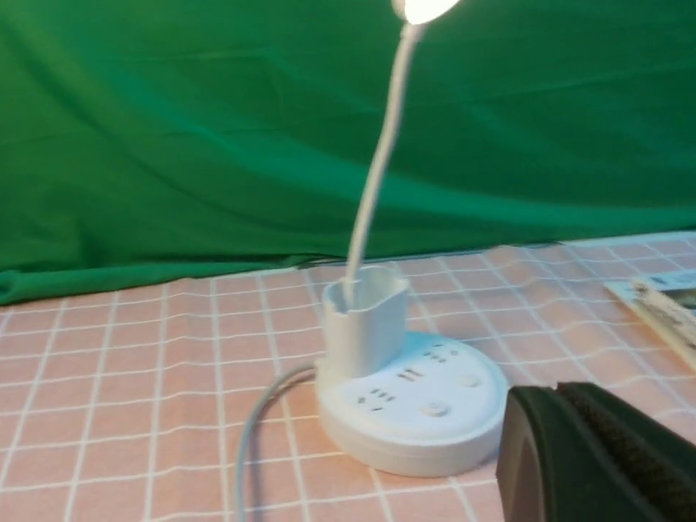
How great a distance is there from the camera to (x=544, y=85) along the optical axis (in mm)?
674

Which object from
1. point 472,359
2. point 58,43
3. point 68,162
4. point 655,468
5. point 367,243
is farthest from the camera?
point 367,243

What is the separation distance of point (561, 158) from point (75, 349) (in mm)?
521

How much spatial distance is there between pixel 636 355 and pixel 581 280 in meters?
0.127

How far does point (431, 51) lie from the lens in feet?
2.099

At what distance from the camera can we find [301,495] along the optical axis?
41.0 cm

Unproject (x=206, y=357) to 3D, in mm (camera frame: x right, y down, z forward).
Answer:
(-120, 82, 548)

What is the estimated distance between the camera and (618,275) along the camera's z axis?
67.1cm

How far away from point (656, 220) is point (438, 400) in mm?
444

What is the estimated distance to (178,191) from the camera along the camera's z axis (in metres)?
0.659

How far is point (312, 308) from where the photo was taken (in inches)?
24.50

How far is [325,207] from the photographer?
0.688m

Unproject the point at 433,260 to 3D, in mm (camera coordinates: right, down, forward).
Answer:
(90, 0, 703)

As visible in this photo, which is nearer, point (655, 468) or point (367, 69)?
point (655, 468)

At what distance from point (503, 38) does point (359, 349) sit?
0.361 m

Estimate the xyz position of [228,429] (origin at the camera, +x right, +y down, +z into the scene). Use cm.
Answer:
(-8.6, 12.1, 46.5)

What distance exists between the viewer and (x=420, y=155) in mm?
683

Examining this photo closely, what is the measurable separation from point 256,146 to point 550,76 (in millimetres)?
301

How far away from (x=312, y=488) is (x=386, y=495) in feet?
0.154

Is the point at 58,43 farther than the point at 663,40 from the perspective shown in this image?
No

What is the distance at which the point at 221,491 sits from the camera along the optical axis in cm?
41.1

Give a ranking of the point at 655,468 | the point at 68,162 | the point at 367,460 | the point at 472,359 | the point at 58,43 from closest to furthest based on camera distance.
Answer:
1. the point at 655,468
2. the point at 367,460
3. the point at 472,359
4. the point at 58,43
5. the point at 68,162
